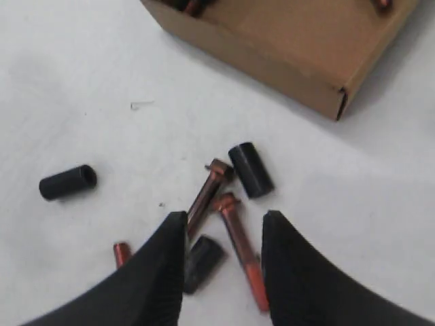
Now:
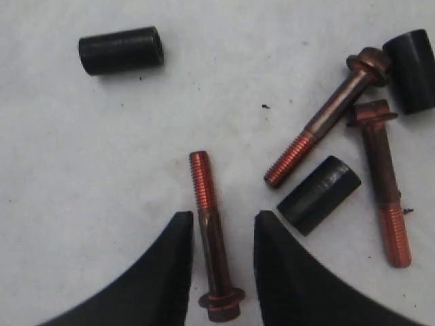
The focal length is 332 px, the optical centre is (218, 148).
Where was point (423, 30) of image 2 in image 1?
[250, 143]
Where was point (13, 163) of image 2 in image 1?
[7, 264]
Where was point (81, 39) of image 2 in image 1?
[41, 180]
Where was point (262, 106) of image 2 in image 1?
[159, 205]
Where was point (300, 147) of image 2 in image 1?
hidden
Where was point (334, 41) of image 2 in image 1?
[202, 154]
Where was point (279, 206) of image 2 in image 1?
hidden
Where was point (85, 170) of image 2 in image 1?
[50, 264]
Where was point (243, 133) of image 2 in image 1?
[149, 225]
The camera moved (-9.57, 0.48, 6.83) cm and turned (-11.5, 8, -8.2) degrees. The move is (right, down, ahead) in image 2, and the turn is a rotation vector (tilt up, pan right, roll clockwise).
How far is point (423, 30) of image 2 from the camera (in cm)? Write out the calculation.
Same point in image 1: (250, 143)
Lens distortion: small
Corrected for the turn = (250, 143) rotated by (11.5, -8, 8.2) degrees = (209, 77)
Parallax in x = 209 - 423 = -214 px
Pixels from centre = 209 - 218 = -9 px
Depth = (focal length * move right - pixels from centre * move ahead) / parallax = (332 * (-9.57) - (-9) * 6.83) / (-214) = (-3177.24 - (-61.47)) / (-214) = -3115.77 / (-214) = 14.6 cm
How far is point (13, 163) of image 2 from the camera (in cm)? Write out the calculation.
Same point in image 1: (7, 264)
Lens distortion: small
Corrected for the turn = (7, 264) rotated by (11.5, -8, 8.2) degrees = (-65, 166)
Parallax in x = -65 - 13 = -78 px
Pixels from centre = -65 - 218 = -283 px
Depth = (focal length * move right - pixels from centre * move ahead) / parallax = (332 * (-9.57) - (-283) * 6.83) / (-78) = (-3177.24 - (-1932.89)) / (-78) = -1244.35 / (-78) = 16.0 cm
